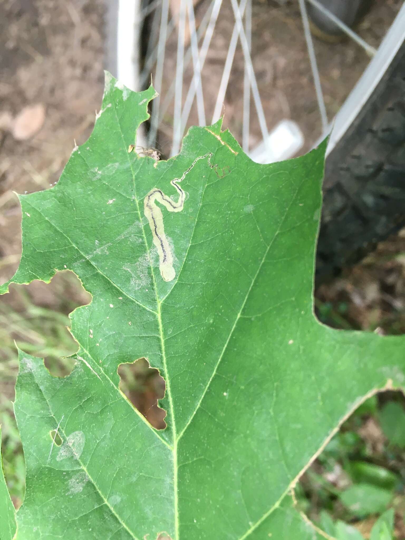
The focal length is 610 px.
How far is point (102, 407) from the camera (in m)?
0.42
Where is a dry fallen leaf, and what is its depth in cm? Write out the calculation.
Location: (28, 122)
Edges: (14, 138), (42, 105)
Apparent span = sqrt((42 - 14)**2 + (138 - 105)**2) = 43 px
Actual span ~ 5.7 cm
Distance = focal length * actual span / apparent span = 610 * 5.7 / 43 = 80.9 cm
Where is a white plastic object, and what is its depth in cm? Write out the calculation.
Location: (279, 143)
Edges: (254, 161), (299, 129)
Apparent span = sqrt((299 - 254)**2 + (161 - 129)**2) = 55 px
Actual span ~ 6.8 cm
Distance = focal length * actual span / apparent span = 610 * 6.8 / 55 = 75.4 cm
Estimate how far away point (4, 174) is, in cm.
80.7
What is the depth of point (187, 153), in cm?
40.5
